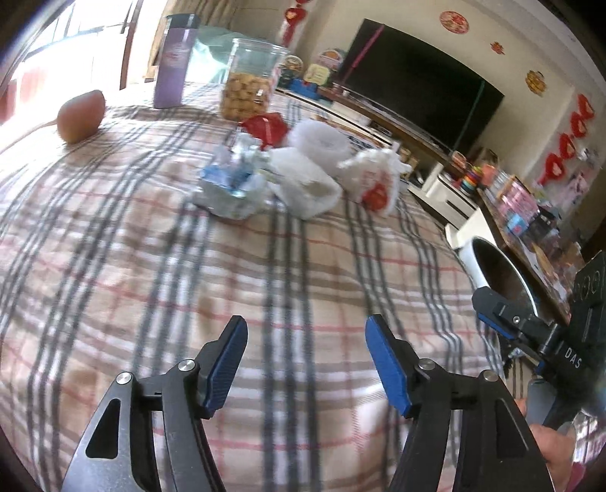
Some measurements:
Guess how far the checked counter at 151,265 is from the lens. Use inches. Digits only.
5
How far is the white tissue wad at 307,186 located from the point at 397,279, in inches? Digits only.
5
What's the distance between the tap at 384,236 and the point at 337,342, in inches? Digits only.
no tap in this image
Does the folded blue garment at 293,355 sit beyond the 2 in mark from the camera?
not visible
